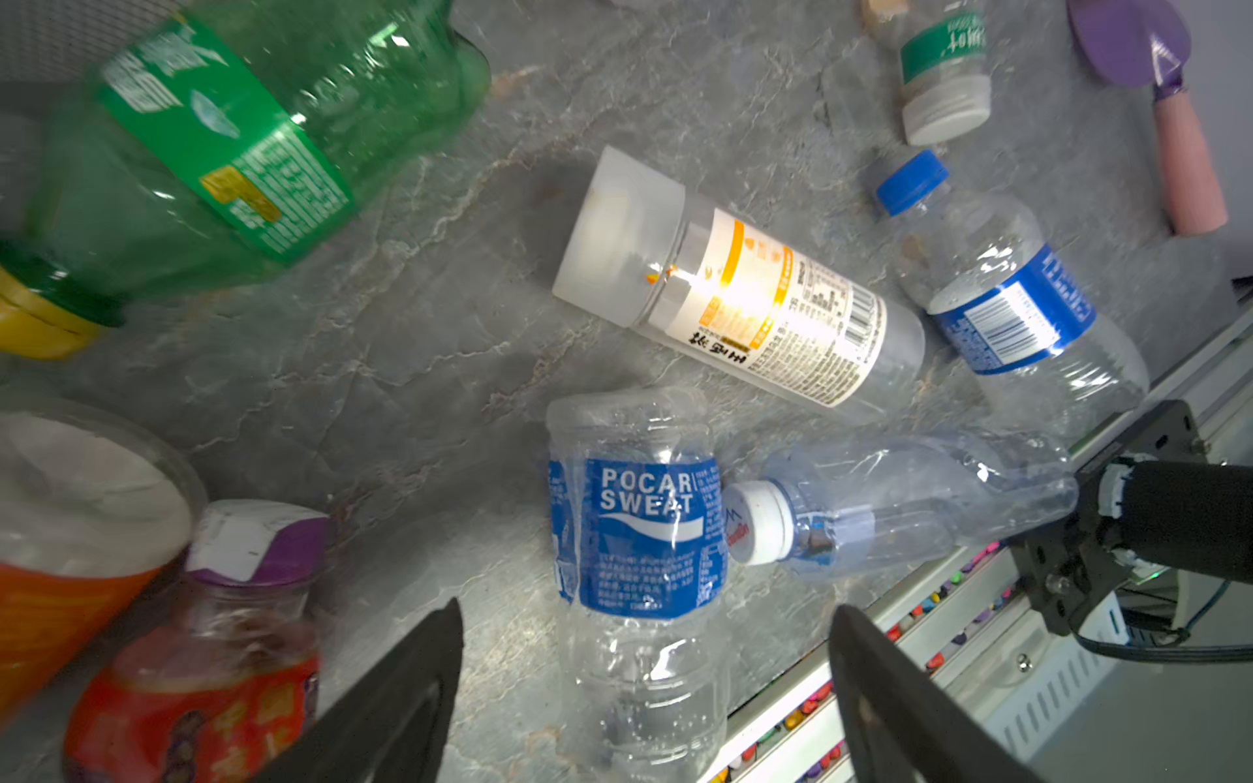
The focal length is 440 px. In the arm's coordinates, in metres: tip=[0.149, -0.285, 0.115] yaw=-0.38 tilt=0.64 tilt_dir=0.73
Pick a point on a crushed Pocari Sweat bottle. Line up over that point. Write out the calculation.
Crushed Pocari Sweat bottle: pixel (636, 542)
Going straight down, the gripper lands at: (580, 563)
Offset right in the picture: about 0.015 m
Offset up in the picture: about 0.007 m
Picture right, in the arm's axes = (cos(yaw), sin(yaw)) = (cos(-0.38), sin(-0.38)) = (0.929, -0.371)
Picture up, in the arm's axes = (-sin(yaw), cos(yaw)) = (0.371, 0.929)
Move = offset right * picture right + offset up * picture up = 0.015 * (0.929, -0.371) + 0.007 * (0.371, 0.929) = (0.017, 0.001) m
Goal = tip + move = (0.149, -0.285) + (0.017, 0.001) = (0.166, -0.284) m
Length of the move = sqrt(0.017^2 + 0.001^2) = 0.017 m
Already lined up (within 0.02 m)? 0.017 < 0.02, so yes
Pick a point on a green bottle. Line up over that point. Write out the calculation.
Green bottle: pixel (224, 148)
Going straight down, the gripper lands at: (580, 563)
Offset right in the picture: about -0.100 m
Offset up in the picture: about 0.112 m
Picture right, in the arm's axes = (cos(yaw), sin(yaw)) = (cos(-0.38), sin(-0.38)) = (0.929, -0.371)
Picture up, in the arm's axes = (-sin(yaw), cos(yaw)) = (0.371, 0.929)
Move = offset right * picture right + offset up * picture up = -0.100 * (0.929, -0.371) + 0.112 * (0.371, 0.929) = (-0.051, 0.141) m
Goal = tip + move = (0.149, -0.285) + (-0.051, 0.141) = (0.098, -0.144) m
Length of the move = sqrt((-0.051)^2 + 0.141^2) = 0.150 m
Already lined up (within 0.02 m)? 0.150 >= 0.02, so no
